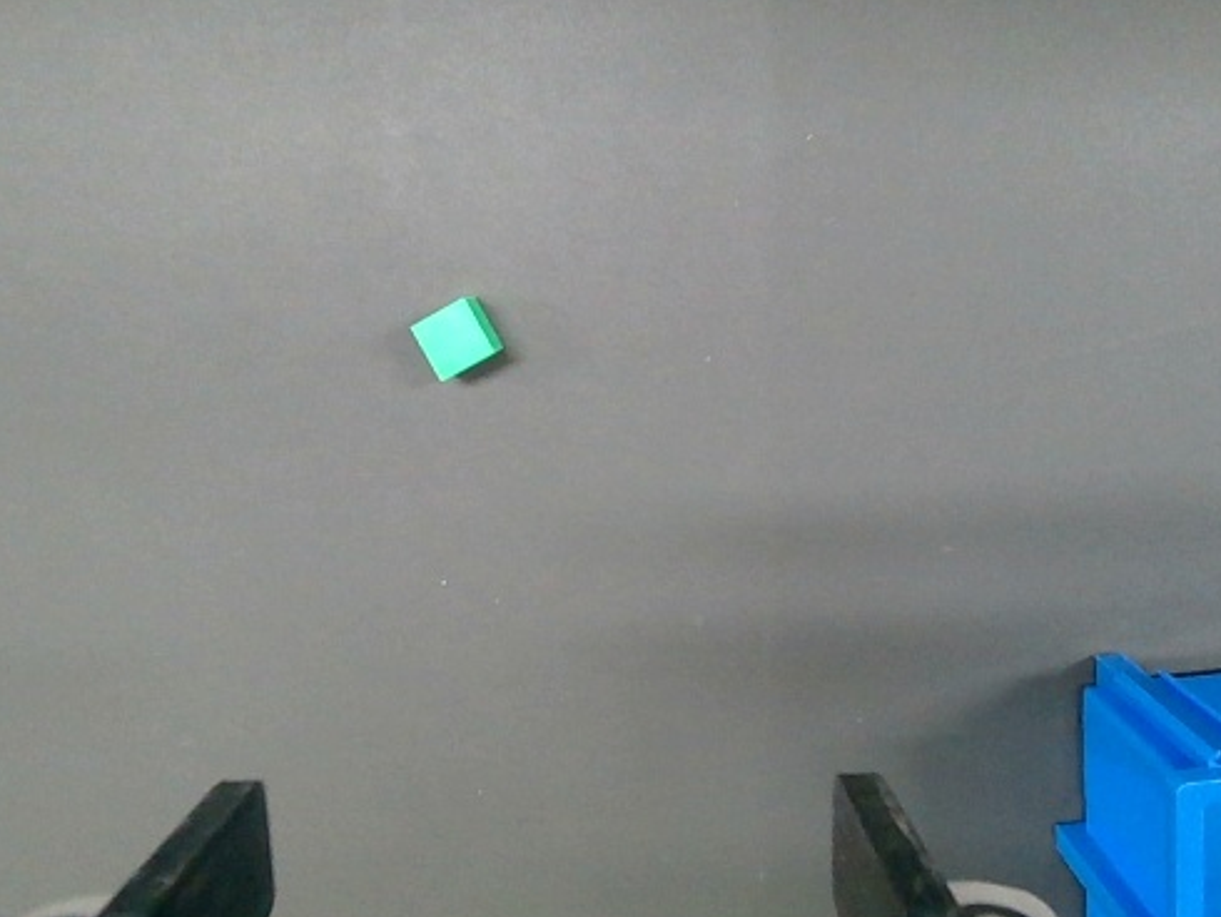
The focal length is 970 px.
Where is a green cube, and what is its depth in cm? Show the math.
Location: (454, 340)
Endpoints: (425, 356), (490, 319)
Apparent span = sqrt((490 - 425)^2 + (356 - 319)^2) = 75 px
Real span ≈ 4.3 cm
Depth = focal length * real span / apparent span = 970 * 4.3 / 75 = 55.6 cm
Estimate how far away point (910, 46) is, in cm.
53.3
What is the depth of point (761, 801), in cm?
62.3
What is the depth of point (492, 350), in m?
0.54
